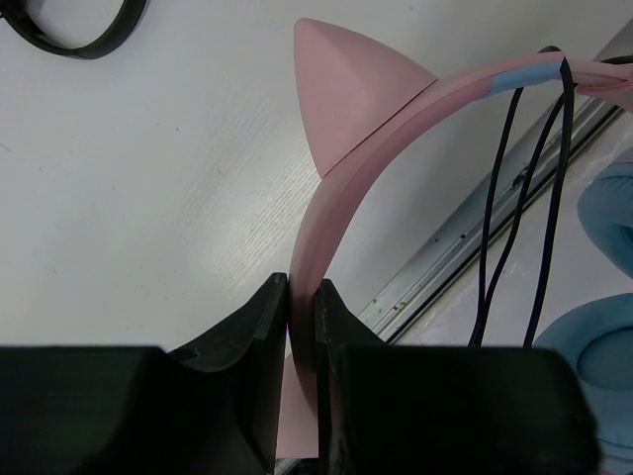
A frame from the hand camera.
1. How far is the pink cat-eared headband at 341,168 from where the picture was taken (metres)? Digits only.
0.119
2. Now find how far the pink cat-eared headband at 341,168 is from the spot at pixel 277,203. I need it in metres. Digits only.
0.242
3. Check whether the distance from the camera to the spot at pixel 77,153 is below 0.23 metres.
nope
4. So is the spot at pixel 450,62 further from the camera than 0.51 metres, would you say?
nope
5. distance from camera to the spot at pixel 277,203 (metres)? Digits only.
0.357
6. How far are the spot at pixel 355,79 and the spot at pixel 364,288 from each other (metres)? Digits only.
0.267
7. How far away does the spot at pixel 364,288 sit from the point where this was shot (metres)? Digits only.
0.364
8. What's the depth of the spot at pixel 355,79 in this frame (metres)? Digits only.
0.116
